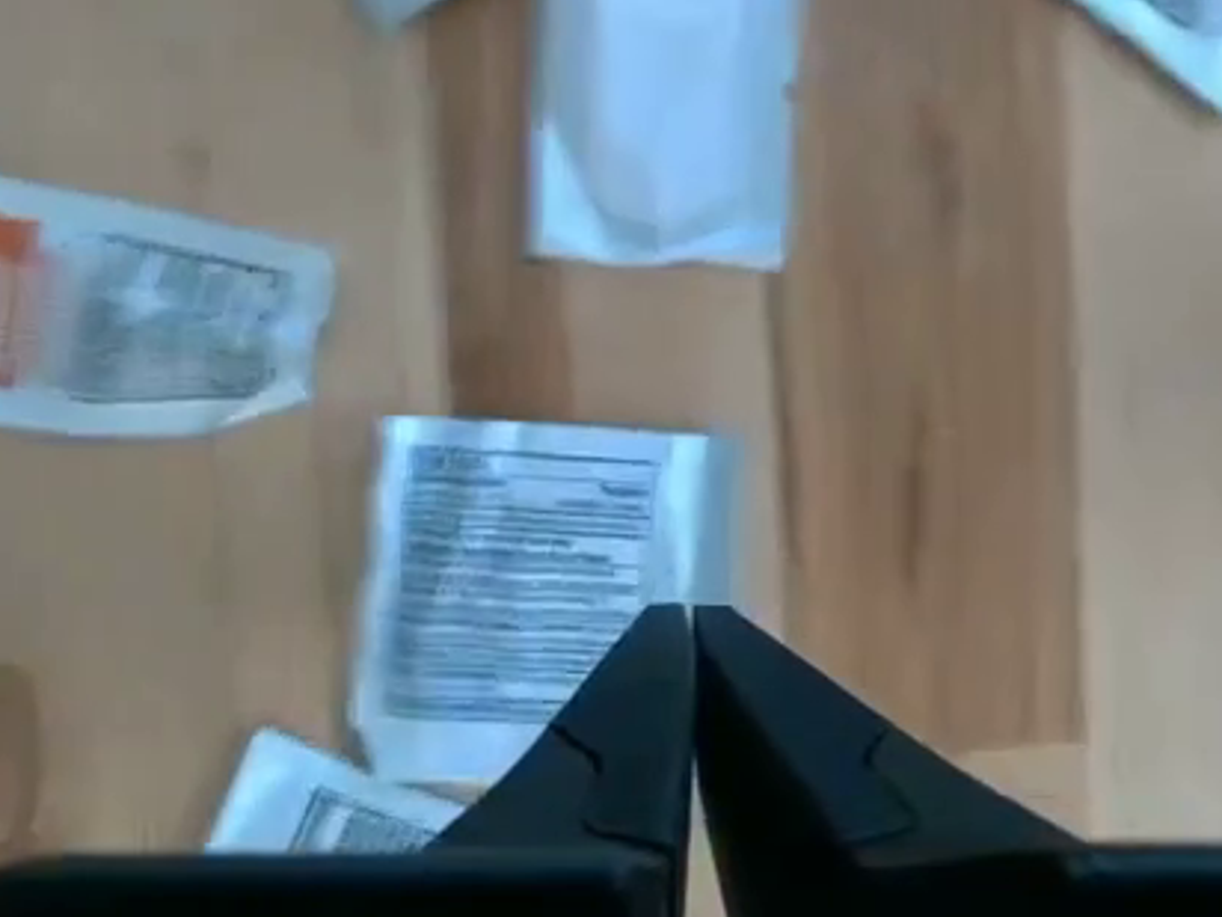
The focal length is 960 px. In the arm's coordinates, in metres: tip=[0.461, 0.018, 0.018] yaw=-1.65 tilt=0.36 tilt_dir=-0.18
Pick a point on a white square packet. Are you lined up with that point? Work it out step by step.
White square packet: pixel (529, 583)
Where the gripper would land: (677, 607)
Gap right in the picture ≈ -0.020 m
Gap up in the picture ≈ 0.003 m
Picture right, in the arm's axes = (cos(yaw), sin(yaw)) = (cos(-1.65), sin(-1.65)) = (-0.079, -0.997)
Picture up, in the arm's axes = (-sin(yaw), cos(yaw)) = (0.997, -0.079)
Move = gap right * picture right + gap up * picture up = -0.020 * (-0.079, -0.997) + 0.003 * (0.997, -0.079) = (0.005, 0.020) m
Target = tip + move = (0.461, 0.018) + (0.005, 0.020) = (0.466, 0.038) m
Length of the move = sqrt(0.005^2 + 0.020^2) = 0.021 m
Lined up (within 0.02 m)? 0.021 >= 0.02, so no
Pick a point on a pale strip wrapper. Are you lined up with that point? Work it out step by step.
Pale strip wrapper: pixel (662, 90)
Where the gripper would land: (677, 607)
Gap right in the picture ≈ -0.003 m
Gap up in the picture ≈ 0.070 m
Picture right, in the arm's axes = (cos(yaw), sin(yaw)) = (cos(-1.65), sin(-1.65)) = (-0.079, -0.997)
Picture up, in the arm's axes = (-sin(yaw), cos(yaw)) = (0.997, -0.079)
Move = gap right * picture right + gap up * picture up = -0.003 * (-0.079, -0.997) + 0.070 * (0.997, -0.079) = (0.070, -0.003) m
Target = tip + move = (0.461, 0.018) + (0.070, -0.003) = (0.531, 0.015) m
Length of the move = sqrt(0.070^2 + (-0.003)^2) = 0.070 m
Lined up (within 0.02 m)? 0.070 >= 0.02, so no
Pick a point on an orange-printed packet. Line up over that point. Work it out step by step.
Orange-printed packet: pixel (72, 292)
Where the gripper would land: (677, 607)
Gap right in the picture ≈ -0.079 m
Gap up in the picture ≈ 0.042 m
Picture right, in the arm's axes = (cos(yaw), sin(yaw)) = (cos(-1.65), sin(-1.65)) = (-0.079, -0.997)
Picture up, in the arm's axes = (-sin(yaw), cos(yaw)) = (0.997, -0.079)
Move = gap right * picture right + gap up * picture up = -0.079 * (-0.079, -0.997) + 0.042 * (0.997, -0.079) = (0.048, 0.075) m
Target = tip + move = (0.461, 0.018) + (0.048, 0.075) = (0.509, 0.093) m
Length of the move = sqrt(0.048^2 + 0.075^2) = 0.089 m
Already lined up (within 0.02 m)? 0.089 >= 0.02, so no
